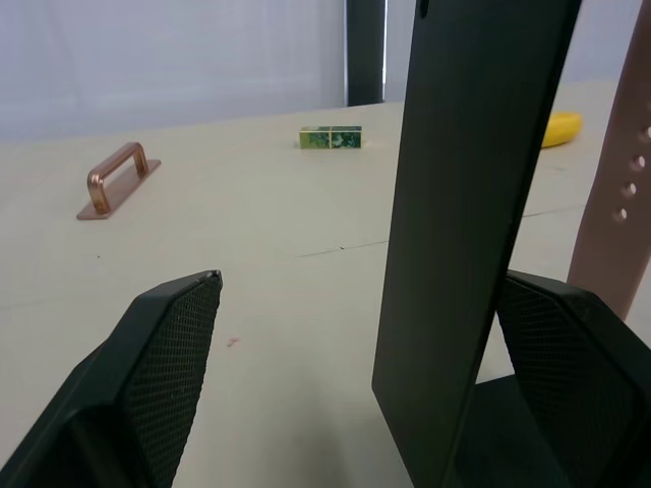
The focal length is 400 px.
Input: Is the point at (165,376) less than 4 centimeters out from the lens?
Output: nope
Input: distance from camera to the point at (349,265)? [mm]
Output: 259
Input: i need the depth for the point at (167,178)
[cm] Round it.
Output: 41
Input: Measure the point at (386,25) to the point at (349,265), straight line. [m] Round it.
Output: 0.62
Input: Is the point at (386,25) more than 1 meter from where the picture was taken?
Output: nope
